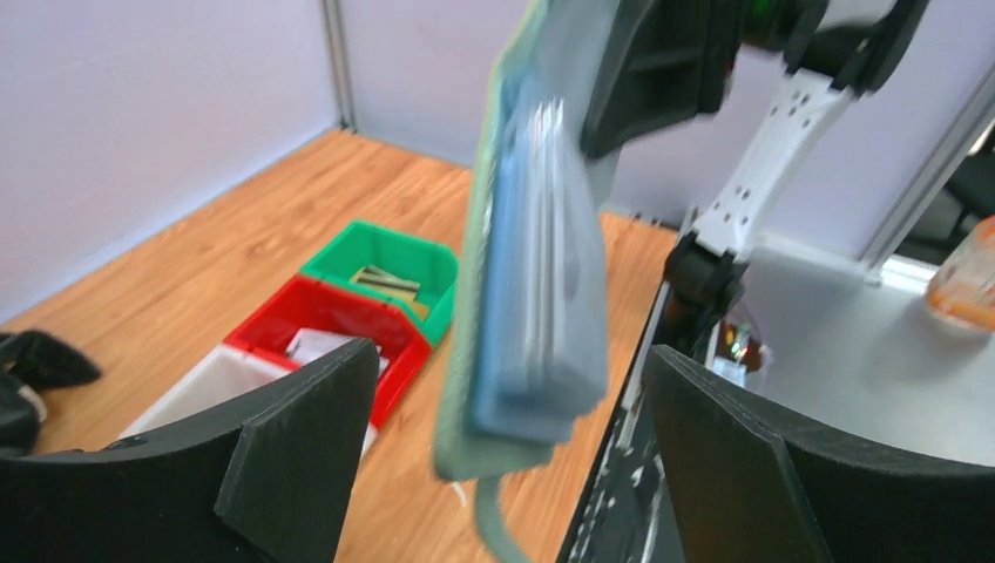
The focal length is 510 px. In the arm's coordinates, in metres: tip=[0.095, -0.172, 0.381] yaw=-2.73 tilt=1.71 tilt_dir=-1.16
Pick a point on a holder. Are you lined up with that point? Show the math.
Holder: at (527, 270)
Spot straight below the gripper: (504, 349)
Gap right in the picture: about 0.003 m
Gap up in the picture: about -0.024 m, ignoring height (the point only appears above the landing spot because of the viewpoint)
Picture right, in the arm's axes = (cos(yaw), sin(yaw)) = (cos(-2.73), sin(-2.73)) = (-0.916, -0.400)
Picture up, in the arm's axes = (-sin(yaw), cos(yaw)) = (0.400, -0.916)
Move = gap right * picture right + gap up * picture up = 0.003 * (-0.916, -0.400) + (-0.024) * (0.400, -0.916) = (-0.012, 0.021) m
Goal = tip + move = (0.095, -0.172) + (-0.012, 0.021) = (0.083, -0.151) m
Length of the move = sqrt((-0.012)^2 + 0.021^2) = 0.024 m
Lined up (within 0.02 m)? 0.024 >= 0.02, so no
